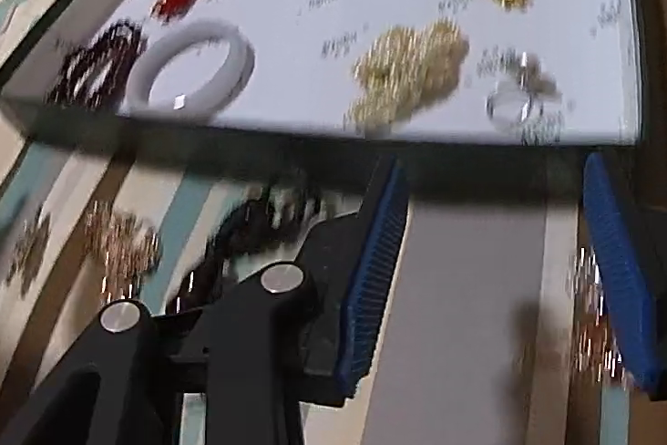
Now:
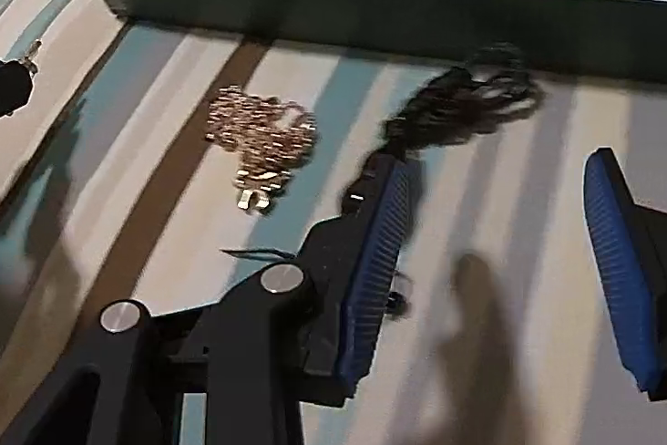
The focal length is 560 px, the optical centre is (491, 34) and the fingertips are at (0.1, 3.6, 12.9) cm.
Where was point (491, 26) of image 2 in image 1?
[295, 150]
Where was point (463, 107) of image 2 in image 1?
[260, 232]
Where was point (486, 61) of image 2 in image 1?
[286, 186]
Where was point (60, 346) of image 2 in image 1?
out of view
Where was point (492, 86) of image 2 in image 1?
[283, 213]
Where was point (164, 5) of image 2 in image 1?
[52, 129]
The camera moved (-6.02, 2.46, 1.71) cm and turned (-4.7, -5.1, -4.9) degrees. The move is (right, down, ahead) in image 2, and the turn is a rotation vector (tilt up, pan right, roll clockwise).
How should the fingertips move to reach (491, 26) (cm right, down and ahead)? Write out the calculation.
Match in image 1: (295, 150)
Lens distortion: too large to triangulate
Estimated depth ≈ 17.5 cm
Right of the camera = (x − centre x) × depth ÷ focal length = (491 − 491) × 17.5 ÷ 560 = 0.0 cm
Down from the camera = (y − centre y) × depth ÷ focal length = (26 − 34) × 17.5 ÷ 560 = -0.2 cm
From the fingertips = (right, down, depth) − fingertips = (0.0, -0.2, 17.5) − (0.1, 3.6, 12.9) = (-0.1, -3.8, 4.6) cm
If I closed now, would that point be between the fingertips? no
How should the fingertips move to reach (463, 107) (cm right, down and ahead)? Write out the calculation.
Match in image 1: (260, 232)
Lens distortion: too large to triangulate
Estimated depth ≈ 16.9 cm
Right of the camera = (x − centre x) × depth ÷ focal length = (463 − 491) × 16.9 ÷ 560 = -0.8 cm
Down from the camera = (y − centre y) × depth ÷ focal length = (107 − 34) × 16.9 ÷ 560 = 2.2 cm
From the fingertips = (right, down, depth) − fingertips = (-0.8, 2.2, 16.9) − (0.1, 3.6, 12.9) = (-0.9, -1.4, 4.0) cm
If I closed now, would that point be between the fingertips? no
